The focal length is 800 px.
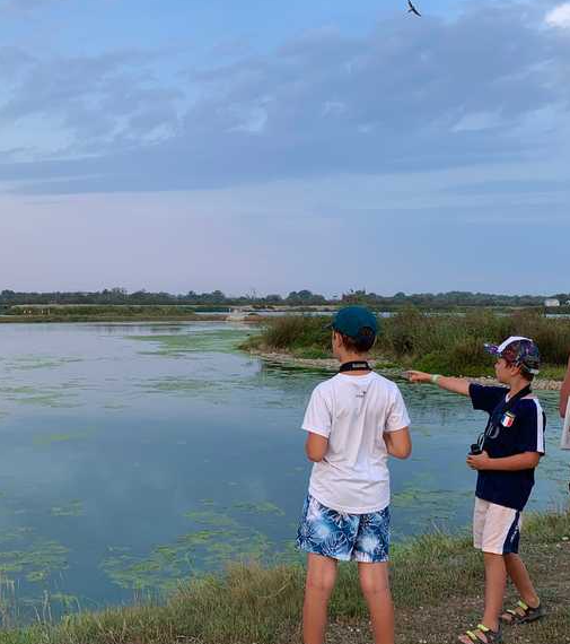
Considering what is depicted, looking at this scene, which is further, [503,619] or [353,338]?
[503,619]

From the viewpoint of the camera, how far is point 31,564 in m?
6.04

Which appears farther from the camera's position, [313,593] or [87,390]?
[87,390]

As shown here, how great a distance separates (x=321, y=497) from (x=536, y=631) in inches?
54.9

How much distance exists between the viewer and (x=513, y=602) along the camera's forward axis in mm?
3849

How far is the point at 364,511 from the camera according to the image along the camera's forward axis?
9.02 ft

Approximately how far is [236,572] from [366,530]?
2.04m

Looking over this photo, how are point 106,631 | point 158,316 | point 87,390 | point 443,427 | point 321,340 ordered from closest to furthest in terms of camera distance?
1. point 106,631
2. point 443,427
3. point 87,390
4. point 321,340
5. point 158,316

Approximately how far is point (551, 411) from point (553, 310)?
15.2m

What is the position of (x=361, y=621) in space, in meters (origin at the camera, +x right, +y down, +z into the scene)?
(0.35, 1.35, 3.66)

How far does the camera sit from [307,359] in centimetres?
2470

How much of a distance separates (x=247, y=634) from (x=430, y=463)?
6681 millimetres

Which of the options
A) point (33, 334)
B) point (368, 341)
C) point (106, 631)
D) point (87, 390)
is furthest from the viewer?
point (33, 334)

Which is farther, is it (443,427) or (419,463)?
(443,427)

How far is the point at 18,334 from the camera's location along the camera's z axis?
126 feet

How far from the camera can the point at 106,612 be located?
4.05 meters

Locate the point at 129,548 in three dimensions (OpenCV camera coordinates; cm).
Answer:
(-123, 178, 638)

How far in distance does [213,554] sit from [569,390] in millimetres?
4057

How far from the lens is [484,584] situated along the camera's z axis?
4117mm

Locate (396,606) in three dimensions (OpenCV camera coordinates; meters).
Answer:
(0.53, 1.35, 3.84)

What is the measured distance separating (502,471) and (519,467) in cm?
9

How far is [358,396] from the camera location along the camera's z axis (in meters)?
2.73

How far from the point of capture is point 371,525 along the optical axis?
109 inches
